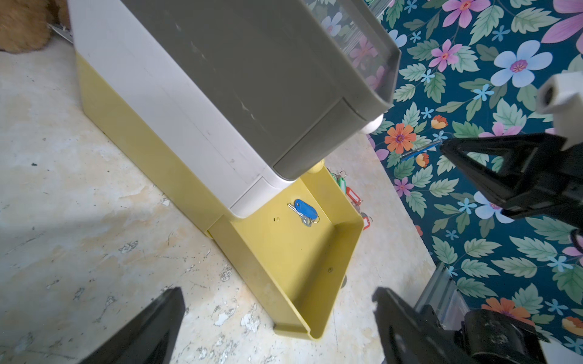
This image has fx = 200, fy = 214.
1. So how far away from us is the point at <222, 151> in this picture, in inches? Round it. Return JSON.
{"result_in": 6}
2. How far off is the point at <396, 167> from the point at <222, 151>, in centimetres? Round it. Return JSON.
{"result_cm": 68}
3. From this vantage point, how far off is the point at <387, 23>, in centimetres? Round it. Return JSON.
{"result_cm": 65}
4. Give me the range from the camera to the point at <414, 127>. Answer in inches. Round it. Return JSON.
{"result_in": 25}
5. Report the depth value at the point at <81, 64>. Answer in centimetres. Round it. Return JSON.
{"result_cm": 17}
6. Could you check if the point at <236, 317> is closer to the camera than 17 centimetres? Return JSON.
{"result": false}
